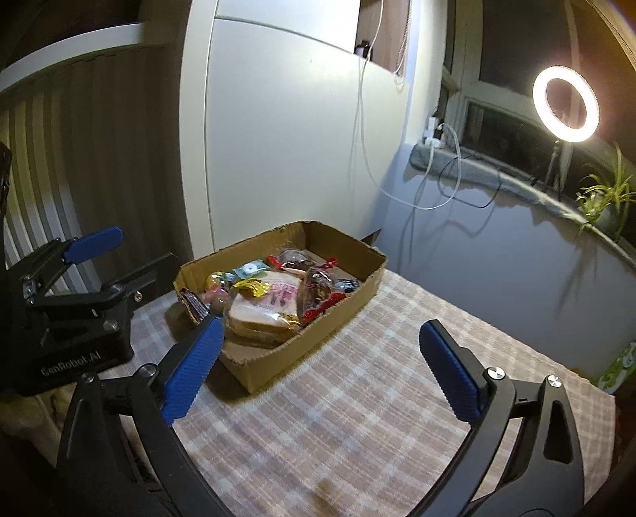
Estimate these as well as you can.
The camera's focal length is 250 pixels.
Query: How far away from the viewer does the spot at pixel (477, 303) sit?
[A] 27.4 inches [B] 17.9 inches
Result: [A] 27.4 inches
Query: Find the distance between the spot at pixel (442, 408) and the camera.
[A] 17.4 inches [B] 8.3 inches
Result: [B] 8.3 inches
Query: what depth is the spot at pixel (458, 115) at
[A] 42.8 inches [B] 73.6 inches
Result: [A] 42.8 inches
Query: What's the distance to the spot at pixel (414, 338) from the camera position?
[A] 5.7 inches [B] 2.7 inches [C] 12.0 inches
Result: [C] 12.0 inches
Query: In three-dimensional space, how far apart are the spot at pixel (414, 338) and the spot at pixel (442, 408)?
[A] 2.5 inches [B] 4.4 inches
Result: [B] 4.4 inches
